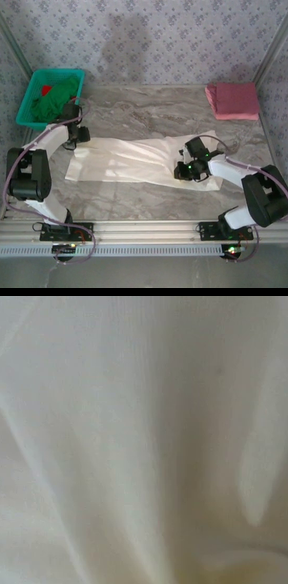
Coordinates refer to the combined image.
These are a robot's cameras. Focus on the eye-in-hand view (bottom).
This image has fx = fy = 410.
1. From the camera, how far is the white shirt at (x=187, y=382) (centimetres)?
Around 9.1 centimetres.
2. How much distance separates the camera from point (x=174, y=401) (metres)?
Approximately 0.093 metres.
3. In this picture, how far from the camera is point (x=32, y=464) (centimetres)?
Its depth is about 12.7 centimetres.
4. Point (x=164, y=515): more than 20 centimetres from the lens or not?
No
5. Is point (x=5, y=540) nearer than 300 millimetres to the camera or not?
Yes
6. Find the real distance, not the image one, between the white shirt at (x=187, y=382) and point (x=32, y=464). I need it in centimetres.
Just about 5.9 centimetres.
